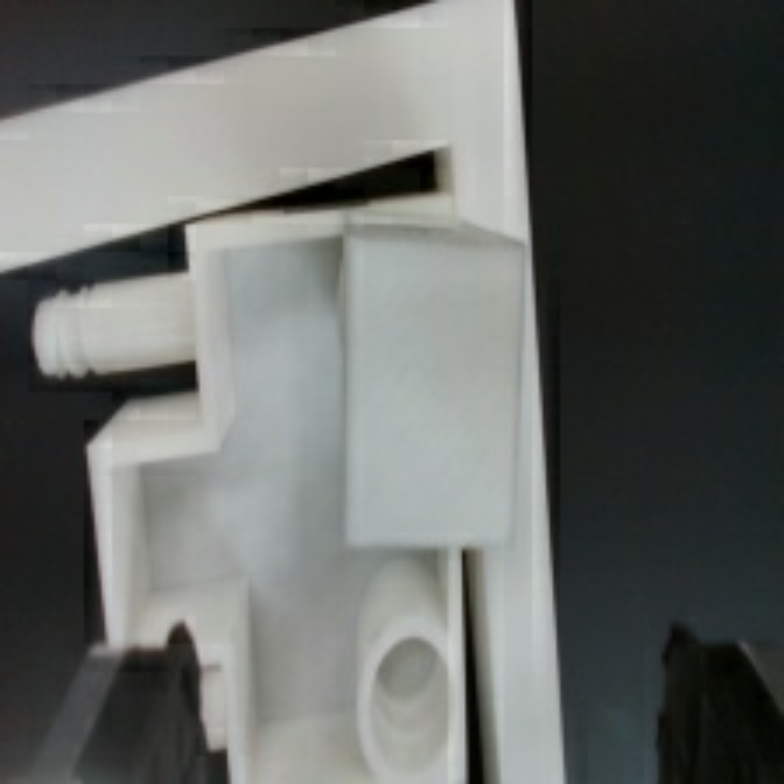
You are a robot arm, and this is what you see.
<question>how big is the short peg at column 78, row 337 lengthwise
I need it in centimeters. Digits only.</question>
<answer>4.6</answer>
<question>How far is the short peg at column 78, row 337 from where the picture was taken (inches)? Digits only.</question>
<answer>6.3</answer>
